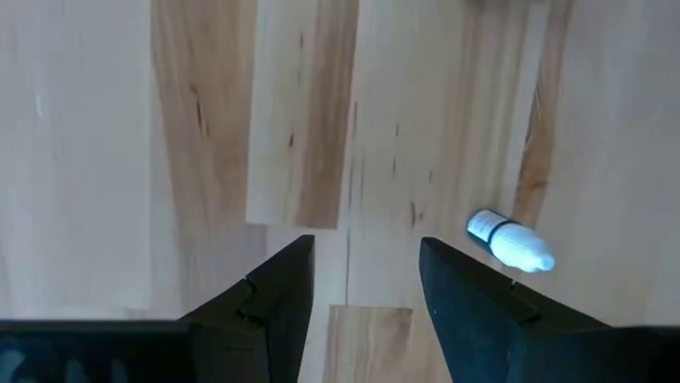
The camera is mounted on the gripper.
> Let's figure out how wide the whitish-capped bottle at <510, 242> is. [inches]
0.7 in
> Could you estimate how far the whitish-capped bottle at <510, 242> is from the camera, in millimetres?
143 mm
